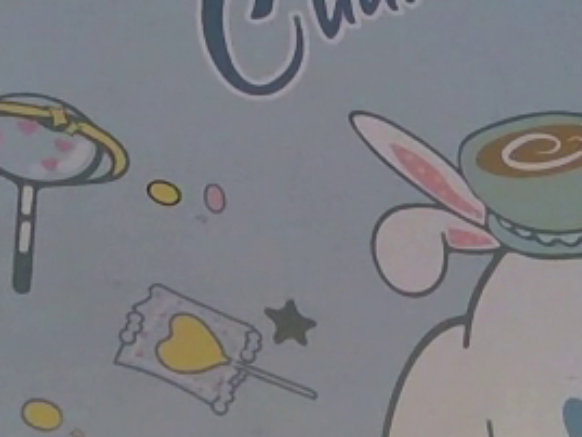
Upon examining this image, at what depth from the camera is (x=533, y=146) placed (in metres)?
0.124

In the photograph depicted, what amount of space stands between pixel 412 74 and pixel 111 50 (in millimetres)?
42

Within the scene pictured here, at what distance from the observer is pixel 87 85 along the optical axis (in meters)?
0.104

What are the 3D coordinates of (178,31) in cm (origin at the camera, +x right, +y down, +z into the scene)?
(-1.5, -2.4, 11.2)

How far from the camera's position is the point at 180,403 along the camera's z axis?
0.089 meters

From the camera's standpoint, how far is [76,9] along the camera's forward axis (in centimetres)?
10.8

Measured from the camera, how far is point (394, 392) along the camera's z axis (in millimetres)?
98

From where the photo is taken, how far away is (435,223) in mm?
112

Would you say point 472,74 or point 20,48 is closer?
point 20,48

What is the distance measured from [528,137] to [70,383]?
7.4cm

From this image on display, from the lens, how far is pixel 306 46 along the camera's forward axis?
0.387ft

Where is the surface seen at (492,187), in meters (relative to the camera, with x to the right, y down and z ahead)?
(0.027, -0.004, 0.118)

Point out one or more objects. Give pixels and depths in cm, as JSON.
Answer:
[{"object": "Cinnamoroll tin", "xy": [254, 202], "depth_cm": 10.4}]

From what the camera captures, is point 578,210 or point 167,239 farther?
point 578,210

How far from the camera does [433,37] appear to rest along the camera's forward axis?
0.128m

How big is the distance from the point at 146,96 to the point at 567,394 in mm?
64

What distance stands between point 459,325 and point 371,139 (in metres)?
0.027
